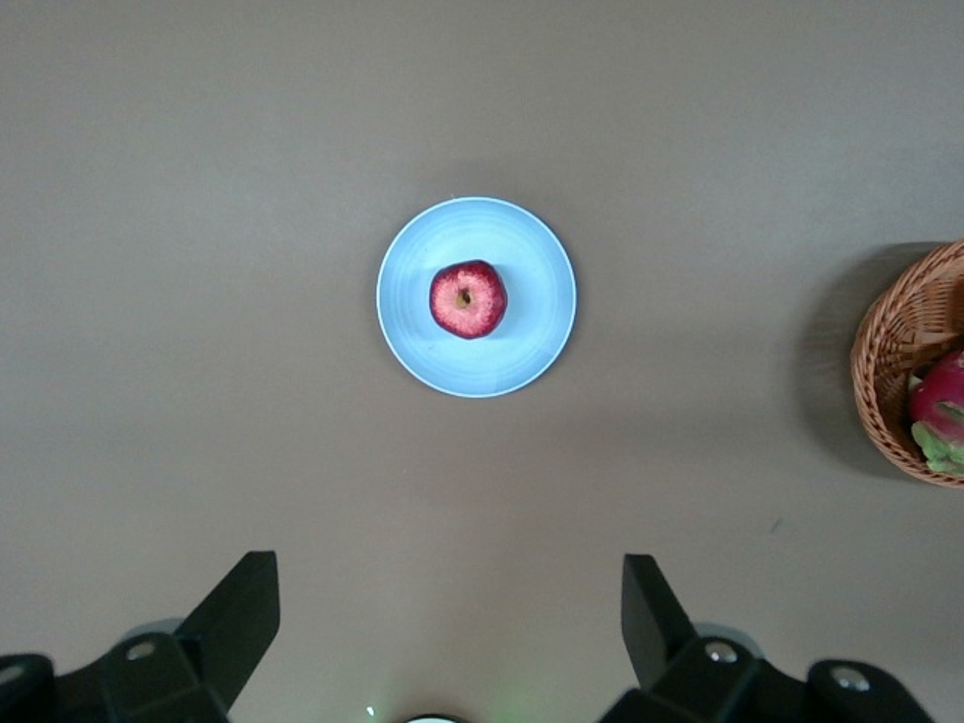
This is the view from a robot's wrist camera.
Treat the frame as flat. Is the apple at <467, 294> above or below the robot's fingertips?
The apple at <467, 294> appears above the robot's fingertips in the frame.

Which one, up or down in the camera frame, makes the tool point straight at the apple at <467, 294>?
Go up to aim at the apple at <467, 294>.

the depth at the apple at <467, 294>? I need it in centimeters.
Around 52.3 cm.

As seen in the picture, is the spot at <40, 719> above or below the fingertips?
The spot at <40, 719> appears below the fingertips in the picture.

